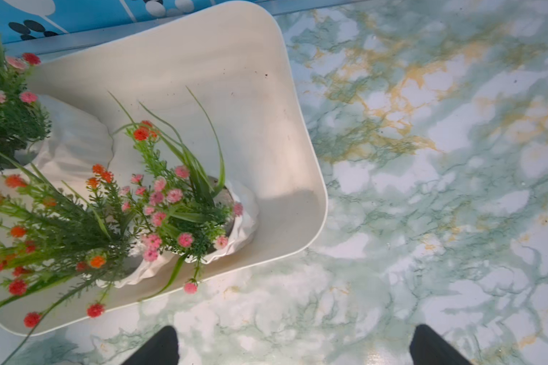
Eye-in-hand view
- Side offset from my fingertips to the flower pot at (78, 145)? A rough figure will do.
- Around 0.24 m left.
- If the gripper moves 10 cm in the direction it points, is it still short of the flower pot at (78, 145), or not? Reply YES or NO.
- YES
